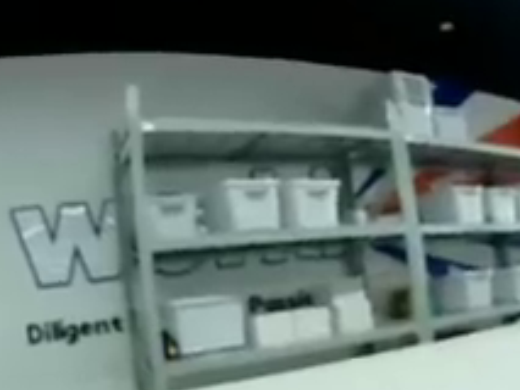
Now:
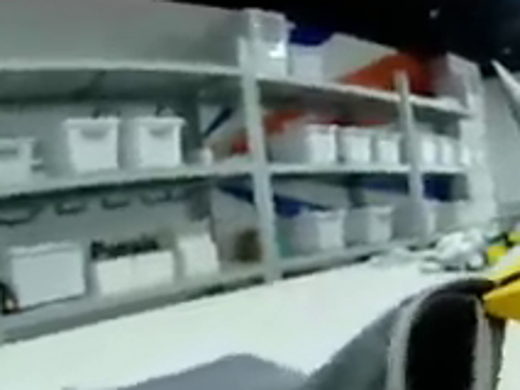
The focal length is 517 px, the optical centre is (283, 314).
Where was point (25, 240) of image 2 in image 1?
[188, 291]
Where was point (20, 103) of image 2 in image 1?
[181, 161]
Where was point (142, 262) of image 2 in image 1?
[300, 316]
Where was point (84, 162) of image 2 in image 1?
[245, 221]
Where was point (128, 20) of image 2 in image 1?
[278, 83]
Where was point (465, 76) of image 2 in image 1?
out of view
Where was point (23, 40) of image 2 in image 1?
[179, 101]
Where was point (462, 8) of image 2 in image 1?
out of view
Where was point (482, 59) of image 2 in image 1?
out of view
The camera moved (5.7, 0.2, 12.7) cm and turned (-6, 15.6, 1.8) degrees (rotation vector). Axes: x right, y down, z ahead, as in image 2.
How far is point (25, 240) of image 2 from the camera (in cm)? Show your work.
Same point in image 1: (188, 291)
Lens distortion: too large to triangulate
Depth ~ 257.0 cm
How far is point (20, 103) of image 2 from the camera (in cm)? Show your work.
Same point in image 1: (181, 161)
Lens distortion: too large to triangulate
Depth ~ 242.0 cm
